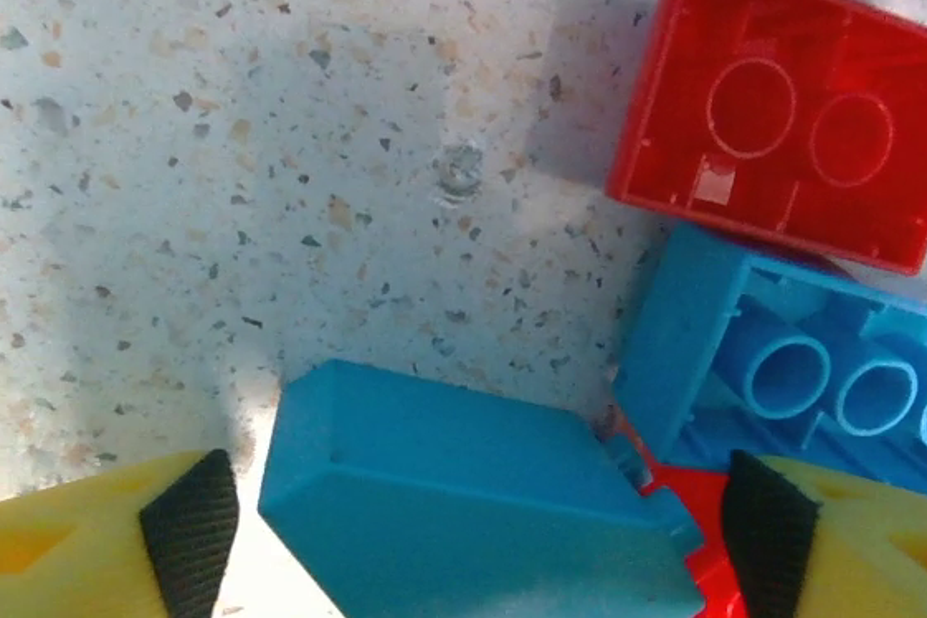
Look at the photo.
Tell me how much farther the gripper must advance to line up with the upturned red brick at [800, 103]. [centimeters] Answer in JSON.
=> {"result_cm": 1.8}
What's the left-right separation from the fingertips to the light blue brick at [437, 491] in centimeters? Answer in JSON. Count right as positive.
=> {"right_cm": -0.5}
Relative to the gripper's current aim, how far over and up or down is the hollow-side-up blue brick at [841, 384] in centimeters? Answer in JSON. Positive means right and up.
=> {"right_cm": 5.3, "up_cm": 1.4}
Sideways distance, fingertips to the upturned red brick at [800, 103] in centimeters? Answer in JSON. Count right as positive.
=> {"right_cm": 4.3}
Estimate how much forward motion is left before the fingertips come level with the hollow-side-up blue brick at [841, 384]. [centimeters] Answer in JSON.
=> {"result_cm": 0.7}
